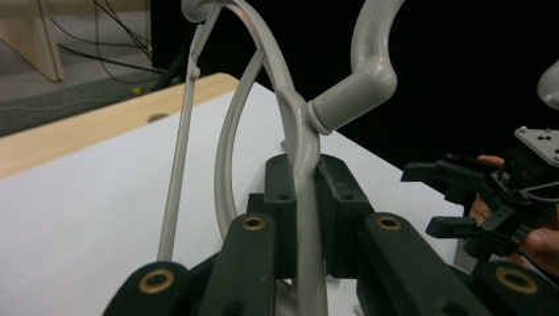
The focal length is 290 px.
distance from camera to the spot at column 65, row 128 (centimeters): 44
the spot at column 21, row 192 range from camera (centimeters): 32
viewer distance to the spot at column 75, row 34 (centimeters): 182
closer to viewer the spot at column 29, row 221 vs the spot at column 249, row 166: spot at column 29, row 221
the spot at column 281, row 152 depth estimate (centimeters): 51
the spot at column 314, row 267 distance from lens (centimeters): 8
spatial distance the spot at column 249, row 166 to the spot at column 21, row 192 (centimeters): 28
